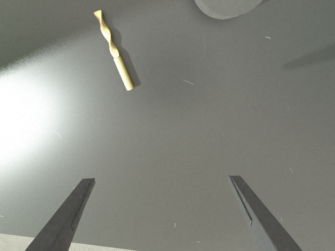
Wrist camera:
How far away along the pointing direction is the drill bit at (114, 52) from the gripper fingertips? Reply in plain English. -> In the pointing direction, the distance still to close between the jaws and the drill bit at (114, 52) is 4.1 inches.
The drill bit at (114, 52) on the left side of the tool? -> Yes
